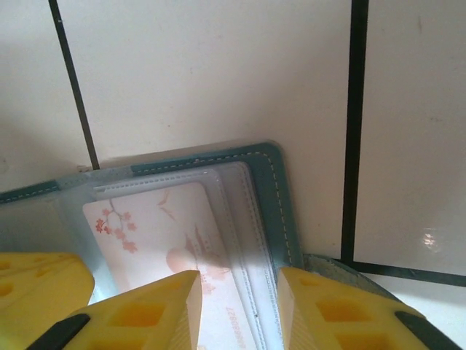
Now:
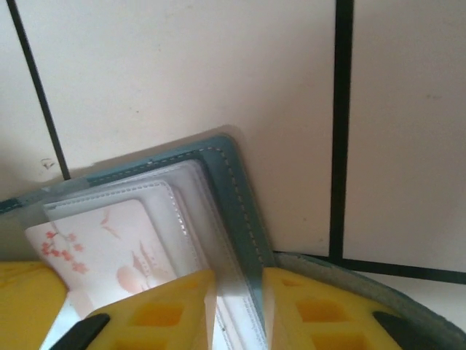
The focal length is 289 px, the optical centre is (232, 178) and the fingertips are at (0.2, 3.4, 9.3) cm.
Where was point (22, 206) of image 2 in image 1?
[61, 189]
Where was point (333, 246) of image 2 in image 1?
[344, 249]
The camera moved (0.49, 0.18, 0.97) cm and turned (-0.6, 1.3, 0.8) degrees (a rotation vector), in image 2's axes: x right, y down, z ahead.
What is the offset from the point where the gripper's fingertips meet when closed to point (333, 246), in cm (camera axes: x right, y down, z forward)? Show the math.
In image 1: (344, 249)
Lens distortion: small
Corrected for the turn = (344, 249) rotated by (0.6, -1.3, -0.8) degrees = (337, 244)
Parallax in x = 337 - 333 = 4 px, too small to triangulate
Depth by eye ≈ 8.5 cm
Right of the camera = (x - centre x) * depth / focal length = (333 - 232) * 8.5 / 289 = 3.0 cm
Down from the camera = (y - centre y) * depth / focal length = (246 - 178) * 8.5 / 289 = 2.0 cm
From the fingertips = (right, down, depth) - fingertips = (3.0, 2.0, 8.5) - (0.2, 3.4, 9.3) = (2.8, -1.4, -0.8) cm
Between the fingers? maybe
